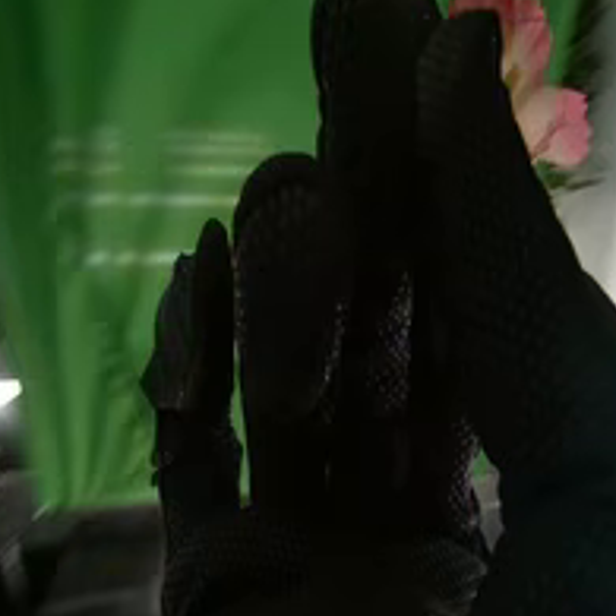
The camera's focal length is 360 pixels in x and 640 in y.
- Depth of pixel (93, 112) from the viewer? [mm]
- 1048 mm.
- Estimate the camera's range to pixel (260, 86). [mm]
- 1154 mm or so.
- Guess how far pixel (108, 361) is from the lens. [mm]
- Looks like 1195 mm.
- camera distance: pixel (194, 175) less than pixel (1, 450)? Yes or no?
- yes
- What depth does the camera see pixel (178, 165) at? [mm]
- Pixel (178, 165) sits about 1142 mm away.
